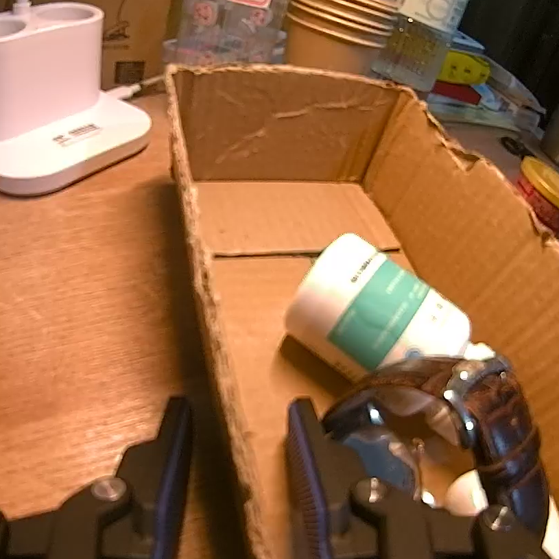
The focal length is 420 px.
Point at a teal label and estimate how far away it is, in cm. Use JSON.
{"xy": [376, 317], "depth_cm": 12.3}
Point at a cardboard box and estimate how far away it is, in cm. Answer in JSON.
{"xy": [285, 159], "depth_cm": 21.1}
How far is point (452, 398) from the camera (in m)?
0.081
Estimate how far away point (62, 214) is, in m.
0.179
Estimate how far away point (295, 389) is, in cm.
14.5
